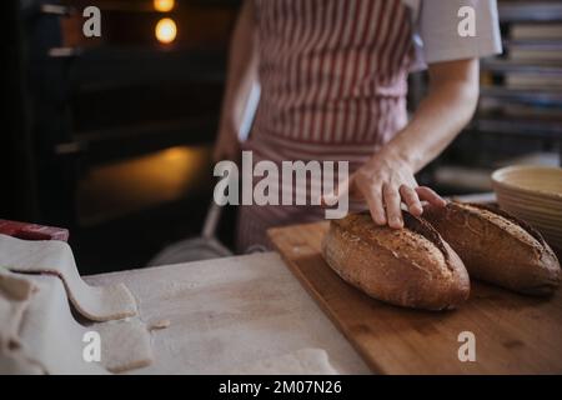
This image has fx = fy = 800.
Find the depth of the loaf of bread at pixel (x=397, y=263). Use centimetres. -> approx. 115.5 centimetres
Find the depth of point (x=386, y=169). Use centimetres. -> approx. 135.8 centimetres
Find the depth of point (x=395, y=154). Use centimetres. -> approx. 140.8 centimetres
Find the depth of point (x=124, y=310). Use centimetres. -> approx. 115.1 centimetres
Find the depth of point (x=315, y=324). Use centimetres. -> approx. 116.3 centimetres
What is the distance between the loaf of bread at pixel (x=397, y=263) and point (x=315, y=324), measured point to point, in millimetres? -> approx. 148 millimetres
